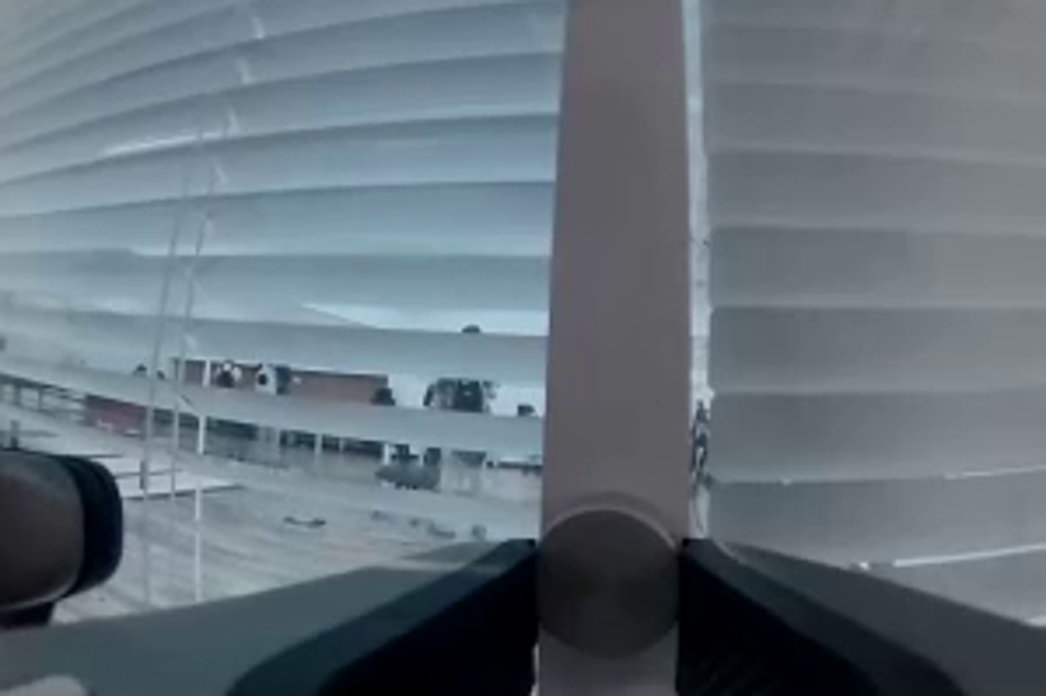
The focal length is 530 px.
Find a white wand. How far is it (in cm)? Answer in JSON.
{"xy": [617, 274], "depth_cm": 11.6}
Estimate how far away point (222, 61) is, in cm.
19.3
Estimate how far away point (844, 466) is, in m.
0.133
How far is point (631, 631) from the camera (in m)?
0.098
